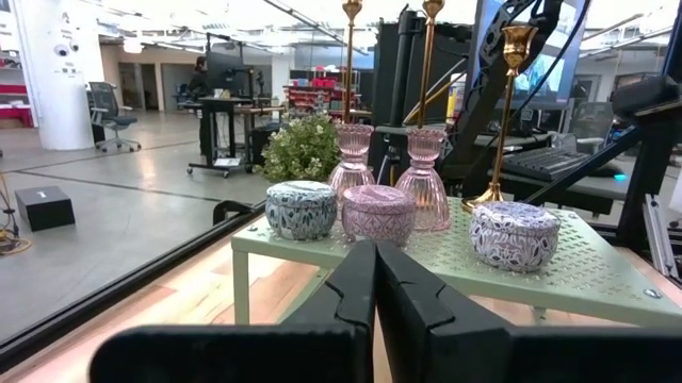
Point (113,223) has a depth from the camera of 2.63 m.
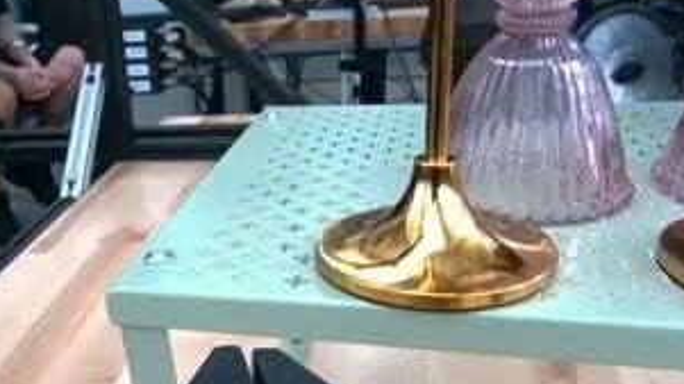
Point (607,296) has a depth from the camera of 0.20 m.
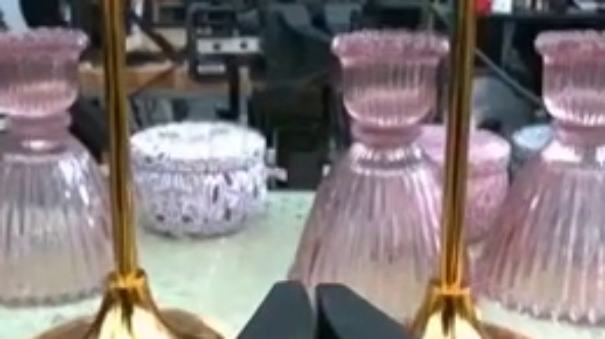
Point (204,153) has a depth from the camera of 0.32 m.
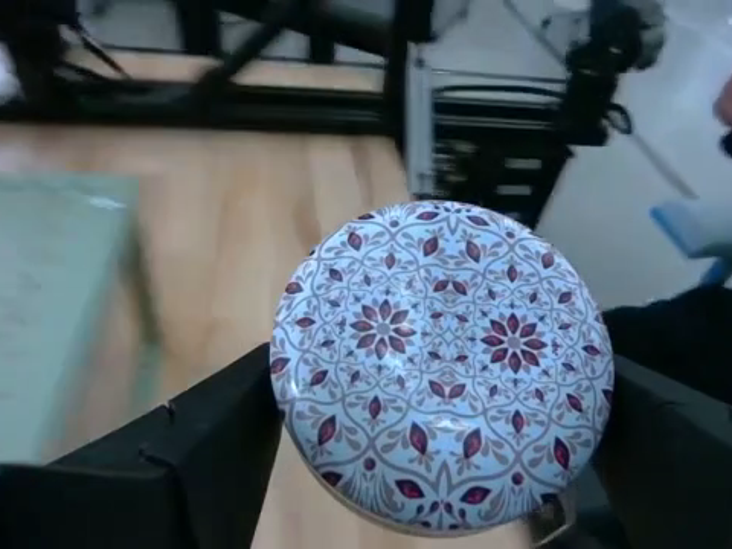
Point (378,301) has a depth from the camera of 0.09 m.
